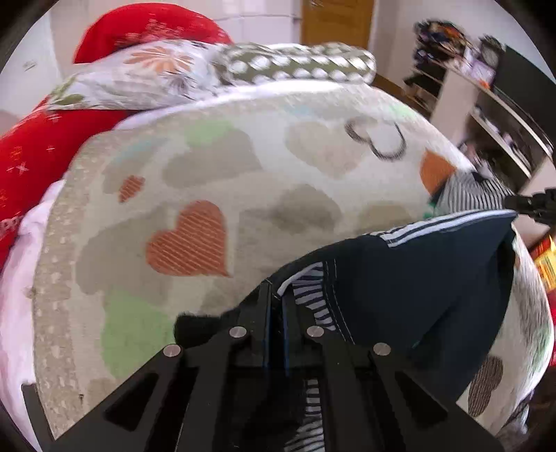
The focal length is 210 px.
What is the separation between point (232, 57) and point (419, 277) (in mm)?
520

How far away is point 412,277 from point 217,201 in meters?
0.195

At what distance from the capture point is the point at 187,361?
6.1 centimetres

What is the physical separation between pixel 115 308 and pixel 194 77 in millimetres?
484

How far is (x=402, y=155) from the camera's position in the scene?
0.265 m

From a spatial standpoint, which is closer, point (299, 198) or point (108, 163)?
point (299, 198)

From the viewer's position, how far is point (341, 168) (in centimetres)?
25.0

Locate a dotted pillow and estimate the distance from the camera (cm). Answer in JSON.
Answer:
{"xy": [295, 66], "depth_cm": 39.1}

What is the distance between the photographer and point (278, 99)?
1.192 feet

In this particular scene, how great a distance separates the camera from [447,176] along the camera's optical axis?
24.3 centimetres

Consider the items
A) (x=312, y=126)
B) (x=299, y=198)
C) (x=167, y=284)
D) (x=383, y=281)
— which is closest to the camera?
(x=383, y=281)

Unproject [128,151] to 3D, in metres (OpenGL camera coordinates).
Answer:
(-0.247, 0.136, -0.276)

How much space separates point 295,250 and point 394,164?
0.196 m

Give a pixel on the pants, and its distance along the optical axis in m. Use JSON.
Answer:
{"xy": [417, 285], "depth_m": 0.125}

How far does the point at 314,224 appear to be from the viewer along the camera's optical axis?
206mm

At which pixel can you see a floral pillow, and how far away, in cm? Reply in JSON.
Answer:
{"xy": [139, 76], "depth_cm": 28.4}

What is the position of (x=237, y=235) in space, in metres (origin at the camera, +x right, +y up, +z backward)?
(-0.036, -0.003, -0.199)

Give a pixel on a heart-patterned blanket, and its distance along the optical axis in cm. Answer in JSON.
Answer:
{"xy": [209, 174], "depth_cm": 24.0}

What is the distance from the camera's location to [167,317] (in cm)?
15.7

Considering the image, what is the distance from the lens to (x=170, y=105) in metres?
0.367

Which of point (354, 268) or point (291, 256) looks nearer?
point (354, 268)
